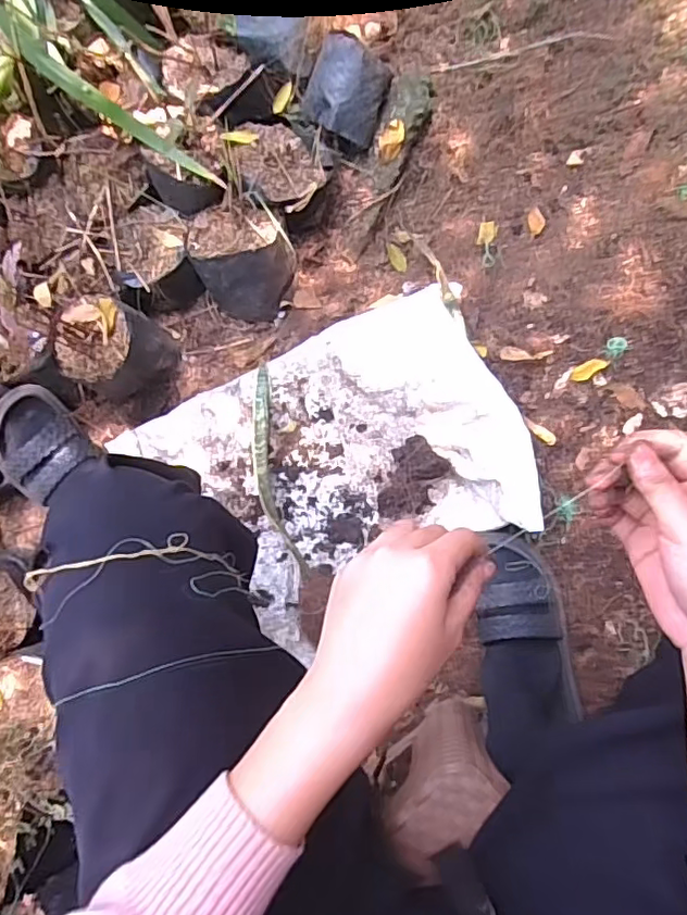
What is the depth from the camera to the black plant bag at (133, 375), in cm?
77.1
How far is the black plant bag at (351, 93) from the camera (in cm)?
75.2
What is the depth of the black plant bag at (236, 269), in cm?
77.7
